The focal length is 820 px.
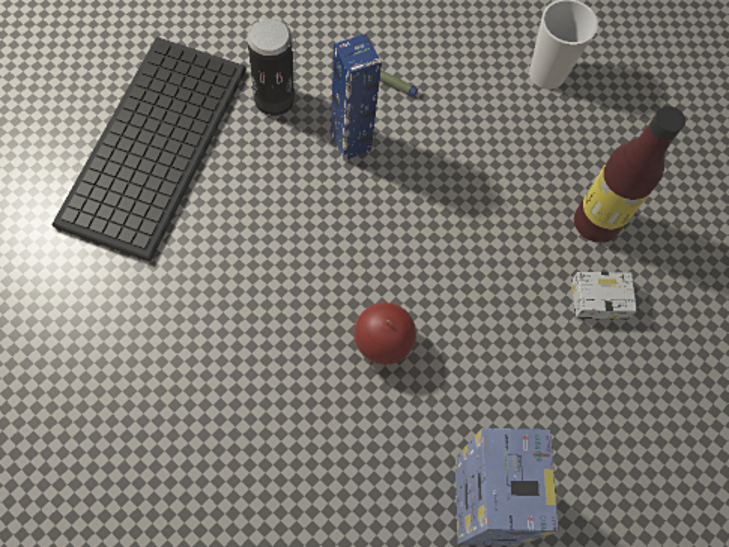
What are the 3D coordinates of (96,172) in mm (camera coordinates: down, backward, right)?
(-127, -1021, -334)

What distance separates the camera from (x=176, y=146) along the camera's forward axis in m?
1.038

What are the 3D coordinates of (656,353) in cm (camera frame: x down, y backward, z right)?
(9.5, -98.4, 34.5)

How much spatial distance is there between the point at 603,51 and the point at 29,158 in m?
0.781

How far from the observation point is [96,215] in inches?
39.19

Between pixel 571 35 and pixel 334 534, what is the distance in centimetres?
69.5

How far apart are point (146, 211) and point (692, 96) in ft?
2.424

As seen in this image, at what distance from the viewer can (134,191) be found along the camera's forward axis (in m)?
1.010

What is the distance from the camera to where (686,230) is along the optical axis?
3.445 ft

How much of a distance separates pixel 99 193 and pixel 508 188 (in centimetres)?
51.3

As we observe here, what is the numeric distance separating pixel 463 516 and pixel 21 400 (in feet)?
1.664

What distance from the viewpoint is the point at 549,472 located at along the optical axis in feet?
2.494

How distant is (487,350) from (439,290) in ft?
0.304

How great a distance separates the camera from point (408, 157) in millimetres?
1070

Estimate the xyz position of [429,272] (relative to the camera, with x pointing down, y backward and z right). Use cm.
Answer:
(-0.1, -100.8, 7.9)

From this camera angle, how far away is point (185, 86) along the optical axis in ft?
3.521

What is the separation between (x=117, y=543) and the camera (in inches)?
34.12

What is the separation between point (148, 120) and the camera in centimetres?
105.0
